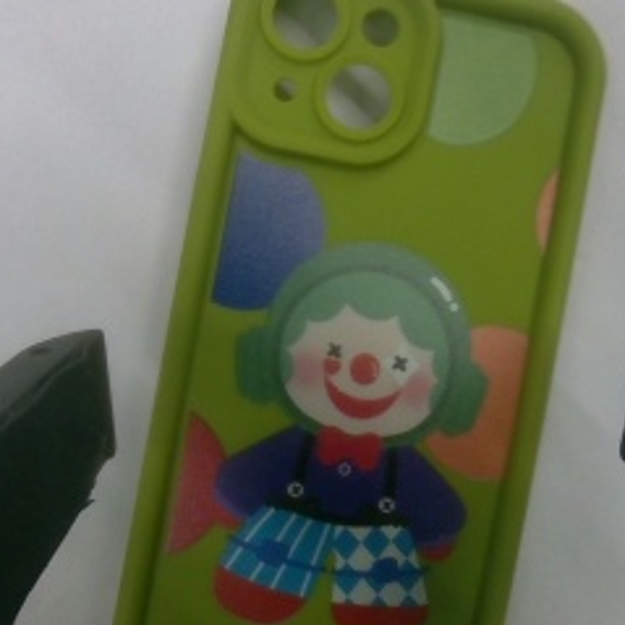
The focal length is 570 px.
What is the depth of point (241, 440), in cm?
11.4
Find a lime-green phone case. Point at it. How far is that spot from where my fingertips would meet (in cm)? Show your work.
Where the fingertips would meet: pixel (358, 346), depth ≈ 11.2 cm
Lime-green phone case: pixel (380, 244), depth ≈ 11.4 cm
Ahead = object depth - fingertip depth = 11.4 - 11.2 = 0.2 cm
Right of the fingertips ≈ 0.5 cm
Down from the fingertips ≈ -2.0 cm
Total distance = √(ahead² + right² + down²) = √(0.2² + 0.5² + (-2.0)²) = 2.1 cm
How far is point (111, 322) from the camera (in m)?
0.124
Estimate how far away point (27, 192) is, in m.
0.122
